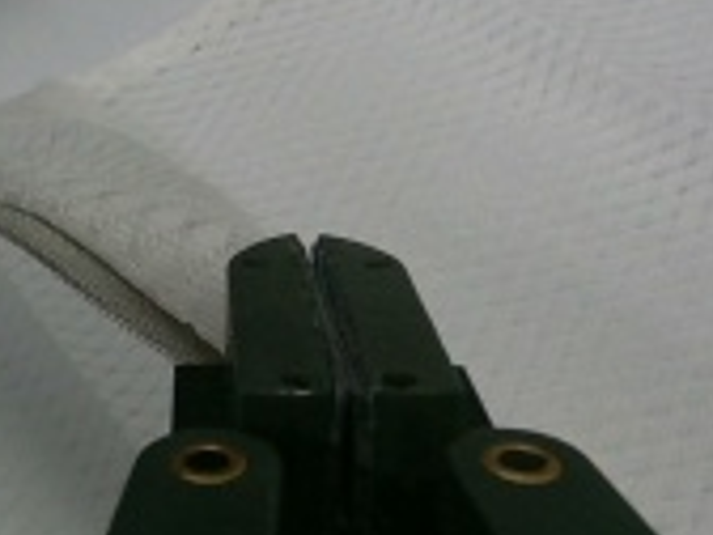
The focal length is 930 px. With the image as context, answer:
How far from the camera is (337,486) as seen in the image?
0.270 ft

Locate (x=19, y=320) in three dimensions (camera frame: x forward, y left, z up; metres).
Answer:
(0.216, 0.082, -0.013)

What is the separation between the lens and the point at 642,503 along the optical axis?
0.603 ft

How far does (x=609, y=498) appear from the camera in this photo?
0.230 feet

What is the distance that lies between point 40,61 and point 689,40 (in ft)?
0.60

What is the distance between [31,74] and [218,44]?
2.33 inches

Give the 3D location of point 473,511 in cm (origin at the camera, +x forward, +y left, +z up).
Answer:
(6.8, -0.8, -1.8)

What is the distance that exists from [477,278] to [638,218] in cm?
3.9

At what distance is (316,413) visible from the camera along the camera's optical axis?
0.264 ft

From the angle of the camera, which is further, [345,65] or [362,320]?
[345,65]

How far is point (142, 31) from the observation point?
27.7 cm

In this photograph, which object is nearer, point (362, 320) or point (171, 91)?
point (362, 320)

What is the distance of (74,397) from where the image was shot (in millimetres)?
205

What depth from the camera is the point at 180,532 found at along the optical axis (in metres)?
0.06

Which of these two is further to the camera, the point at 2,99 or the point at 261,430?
the point at 2,99

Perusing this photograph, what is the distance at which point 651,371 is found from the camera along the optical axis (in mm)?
199

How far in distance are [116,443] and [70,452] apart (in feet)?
0.04
